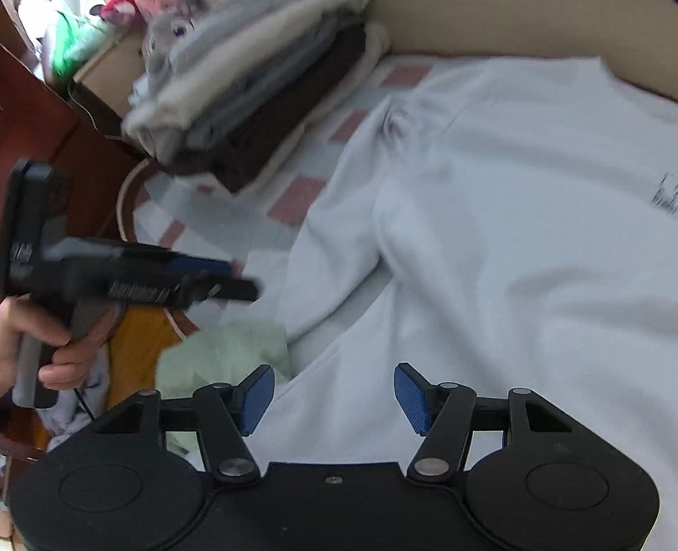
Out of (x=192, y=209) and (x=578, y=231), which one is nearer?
(x=578, y=231)

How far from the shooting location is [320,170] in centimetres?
41.3

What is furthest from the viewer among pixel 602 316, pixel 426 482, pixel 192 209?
pixel 192 209

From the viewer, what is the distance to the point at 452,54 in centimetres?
39.0

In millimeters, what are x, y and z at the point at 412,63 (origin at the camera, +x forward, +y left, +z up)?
(456, -122, 356)

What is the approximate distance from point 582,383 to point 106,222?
80.2 cm

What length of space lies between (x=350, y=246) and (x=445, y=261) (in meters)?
0.101

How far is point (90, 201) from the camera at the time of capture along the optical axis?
529mm

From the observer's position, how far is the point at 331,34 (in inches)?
15.89

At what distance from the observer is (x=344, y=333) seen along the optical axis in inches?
10.24

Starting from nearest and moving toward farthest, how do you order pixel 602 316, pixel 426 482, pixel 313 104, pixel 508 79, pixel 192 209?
pixel 426 482 → pixel 602 316 → pixel 508 79 → pixel 313 104 → pixel 192 209

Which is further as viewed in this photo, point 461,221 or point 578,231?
point 461,221

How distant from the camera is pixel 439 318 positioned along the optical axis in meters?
0.231

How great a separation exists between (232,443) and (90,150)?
2.427 feet

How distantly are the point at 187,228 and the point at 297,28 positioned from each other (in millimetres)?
358

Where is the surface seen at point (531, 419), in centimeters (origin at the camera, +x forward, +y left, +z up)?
(7.5, -5.5, -4.0)

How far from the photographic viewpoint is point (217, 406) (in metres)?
0.079

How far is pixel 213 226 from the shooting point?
18.37 inches

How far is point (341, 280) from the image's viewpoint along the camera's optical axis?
30.1 centimetres

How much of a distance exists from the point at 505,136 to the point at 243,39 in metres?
0.331

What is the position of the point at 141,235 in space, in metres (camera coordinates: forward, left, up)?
(0.573, 0.397, 0.086)

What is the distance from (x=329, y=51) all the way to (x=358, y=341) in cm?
43.0

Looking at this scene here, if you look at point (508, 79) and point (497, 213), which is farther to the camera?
point (508, 79)
